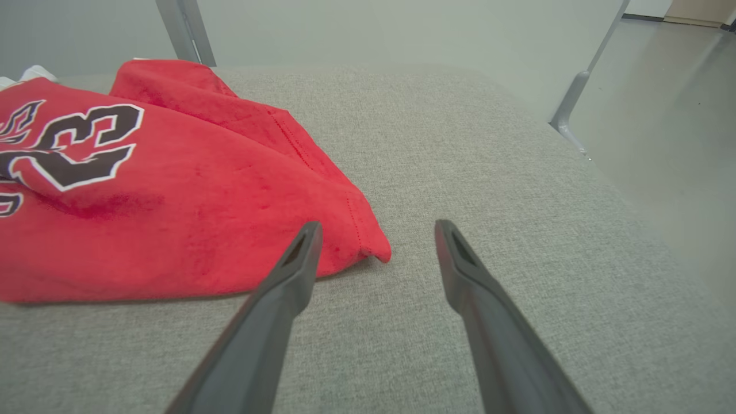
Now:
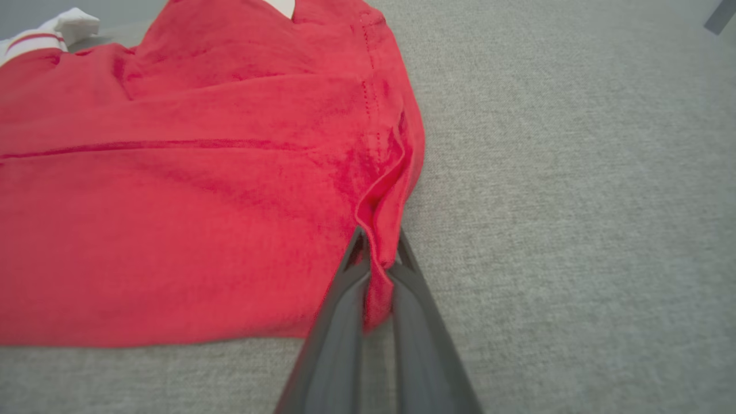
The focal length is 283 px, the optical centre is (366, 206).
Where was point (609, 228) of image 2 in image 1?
[413, 212]
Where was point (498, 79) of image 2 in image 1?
[370, 133]
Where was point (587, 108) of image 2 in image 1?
[418, 151]
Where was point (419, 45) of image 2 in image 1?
[325, 110]
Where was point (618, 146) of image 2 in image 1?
[429, 171]
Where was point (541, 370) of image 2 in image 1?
[363, 276]
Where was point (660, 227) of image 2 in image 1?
[441, 211]
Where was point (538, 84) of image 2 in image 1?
[393, 137]
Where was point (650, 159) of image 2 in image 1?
[446, 178]
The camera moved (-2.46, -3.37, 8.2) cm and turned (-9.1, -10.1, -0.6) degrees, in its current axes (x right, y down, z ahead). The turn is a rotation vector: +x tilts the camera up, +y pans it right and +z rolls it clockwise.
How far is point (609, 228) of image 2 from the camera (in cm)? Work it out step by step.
In image 1: (413, 212)
Lens distortion: small
With the camera's turn undone = (413, 212) rotated by (9.1, 10.1, 0.6) degrees = (467, 167)
Disparity in x = 467 - 609 = -142 px
Pixels from centre = 467 - 366 = 101 px
Depth = (focal length * move right - pixels from centre * move ahead) / disparity = (283 * (-2.46) - 101 * 8.2) / (-142) = (-696.18 - 828.2) / (-142) = -1524.38 / (-142) = 10.7 cm
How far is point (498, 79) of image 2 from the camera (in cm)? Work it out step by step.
In image 1: (370, 133)
Lens distortion: small
With the camera's turn undone = (370, 133) rotated by (9.1, 10.1, 0.6) degrees = (423, 81)
Disparity in x = 423 - 498 = -75 px
Pixels from centre = 423 - 366 = 57 px
Depth = (focal length * move right - pixels from centre * move ahead) / disparity = (283 * (-2.46) - 57 * 8.2) / (-75) = (-696.18 - 467.4) / (-75) = -1163.58 / (-75) = 15.5 cm
